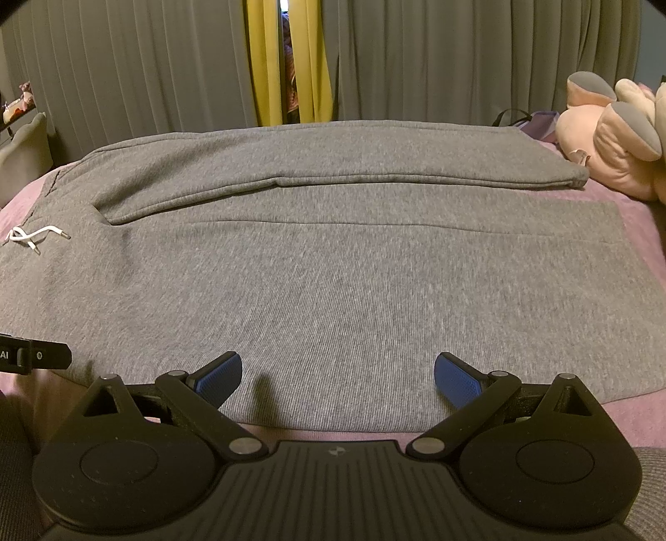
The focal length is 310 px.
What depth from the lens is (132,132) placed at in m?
1.10

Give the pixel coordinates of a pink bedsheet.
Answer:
(641, 234)

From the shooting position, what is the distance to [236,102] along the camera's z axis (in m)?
1.08

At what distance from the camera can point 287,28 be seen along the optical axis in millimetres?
869

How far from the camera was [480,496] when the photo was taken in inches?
1.60

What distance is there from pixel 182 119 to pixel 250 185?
1.19m

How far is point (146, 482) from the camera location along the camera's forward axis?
0.04 meters

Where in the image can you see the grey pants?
(334,282)

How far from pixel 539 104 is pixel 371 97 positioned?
29.67 inches

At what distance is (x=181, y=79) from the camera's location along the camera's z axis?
972mm

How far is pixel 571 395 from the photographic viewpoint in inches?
2.79

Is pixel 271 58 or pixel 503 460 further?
pixel 271 58

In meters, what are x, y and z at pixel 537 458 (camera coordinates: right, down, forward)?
(0.041, 0.036, 0.046)

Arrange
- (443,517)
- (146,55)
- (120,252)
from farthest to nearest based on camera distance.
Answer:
(146,55)
(120,252)
(443,517)

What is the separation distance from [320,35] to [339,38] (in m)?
0.07

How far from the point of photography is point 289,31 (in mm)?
874

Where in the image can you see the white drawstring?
(50, 228)

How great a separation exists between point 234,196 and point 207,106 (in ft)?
3.66

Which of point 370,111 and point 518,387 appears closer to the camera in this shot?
point 518,387

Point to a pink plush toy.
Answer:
(612,141)

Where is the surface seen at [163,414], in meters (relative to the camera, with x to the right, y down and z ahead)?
(-0.053, 0.040, 0.076)
